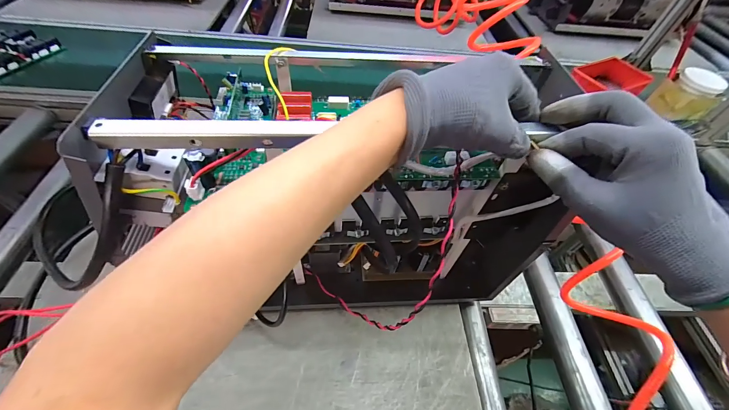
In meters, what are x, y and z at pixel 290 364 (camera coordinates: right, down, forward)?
(-0.098, 0.210, 0.404)

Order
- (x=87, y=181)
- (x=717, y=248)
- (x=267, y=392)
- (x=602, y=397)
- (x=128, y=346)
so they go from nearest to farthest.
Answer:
(x=128, y=346) < (x=717, y=248) < (x=87, y=181) < (x=267, y=392) < (x=602, y=397)

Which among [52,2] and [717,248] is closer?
[717,248]

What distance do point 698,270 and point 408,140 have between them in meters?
0.199

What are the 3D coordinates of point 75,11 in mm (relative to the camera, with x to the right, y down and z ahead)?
(-899, -604, 957)

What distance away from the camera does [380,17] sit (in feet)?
3.692

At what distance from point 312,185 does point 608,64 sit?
1182 millimetres

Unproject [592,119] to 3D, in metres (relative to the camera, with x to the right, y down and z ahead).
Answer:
(0.177, -0.066, 0.239)

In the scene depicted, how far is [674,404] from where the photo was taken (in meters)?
0.440

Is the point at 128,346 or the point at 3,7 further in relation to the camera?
the point at 3,7

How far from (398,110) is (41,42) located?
1082 millimetres

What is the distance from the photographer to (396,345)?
42.7cm

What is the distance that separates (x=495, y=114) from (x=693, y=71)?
3.308 ft

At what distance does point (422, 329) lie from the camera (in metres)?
0.444

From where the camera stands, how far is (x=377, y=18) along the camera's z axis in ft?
3.695

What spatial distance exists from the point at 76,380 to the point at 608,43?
1486 mm

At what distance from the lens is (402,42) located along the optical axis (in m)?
1.170

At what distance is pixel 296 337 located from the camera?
16.75 inches

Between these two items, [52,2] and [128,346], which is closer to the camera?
[128,346]

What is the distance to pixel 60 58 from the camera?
2.575ft

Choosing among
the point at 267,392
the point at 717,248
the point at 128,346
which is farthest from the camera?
the point at 267,392

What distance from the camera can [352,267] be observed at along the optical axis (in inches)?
19.24

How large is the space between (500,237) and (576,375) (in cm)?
23.8
